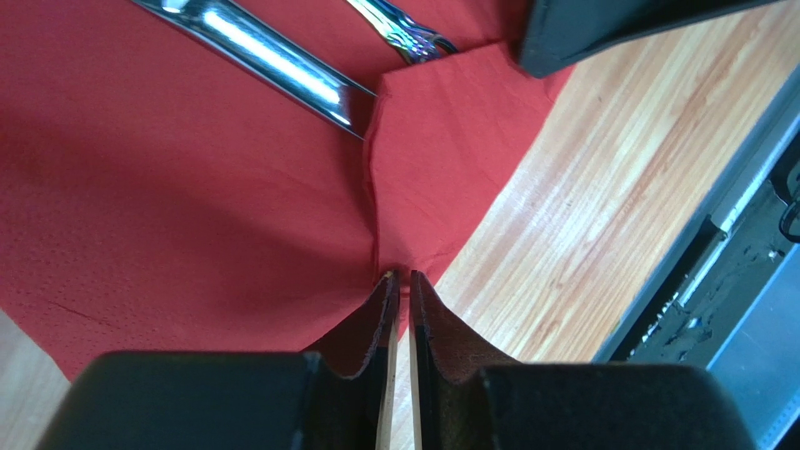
As seen in the picture, which way should the gripper move horizontally to make room between itself and the paper napkin at pixel (x=169, y=187)?
right
Looking across the image horizontally, which side of the gripper fingers is the utensils at pixel (x=272, y=60) on?
left
If the gripper moves 0.044 m straight forward, do its fingertips overshoot the position level with the utensils at pixel (x=272, y=60)?
Yes
To be placed on the utensils at pixel (x=272, y=60), does the paper napkin at pixel (x=169, y=187) have to go down or up in the frame?
up
